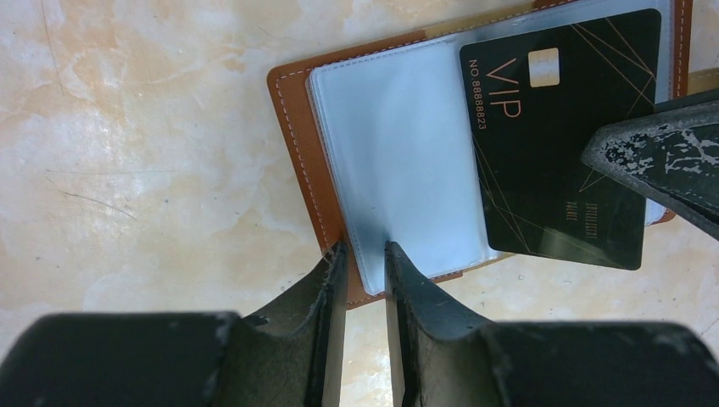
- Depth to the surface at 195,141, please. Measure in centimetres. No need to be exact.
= 13
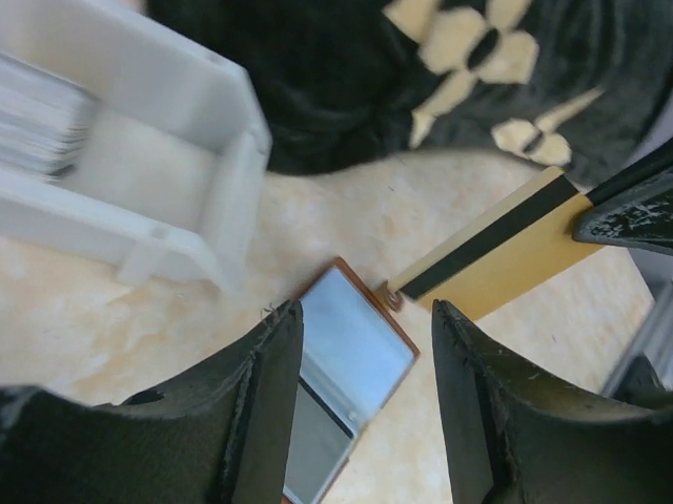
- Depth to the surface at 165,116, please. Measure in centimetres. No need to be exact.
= 30
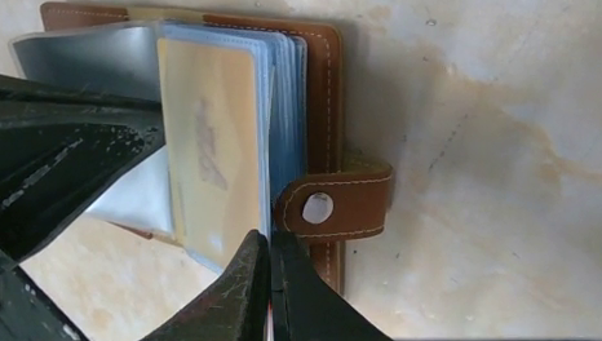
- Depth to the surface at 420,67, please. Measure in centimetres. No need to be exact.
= 16
